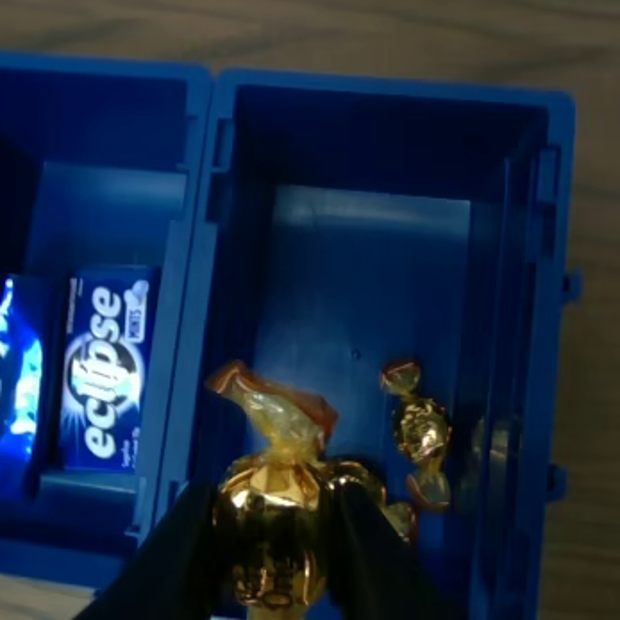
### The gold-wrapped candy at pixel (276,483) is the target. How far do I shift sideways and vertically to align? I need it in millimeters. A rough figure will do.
Left by 2 mm / up by 9 mm

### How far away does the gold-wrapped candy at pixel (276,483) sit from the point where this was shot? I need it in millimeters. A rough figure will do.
87 mm

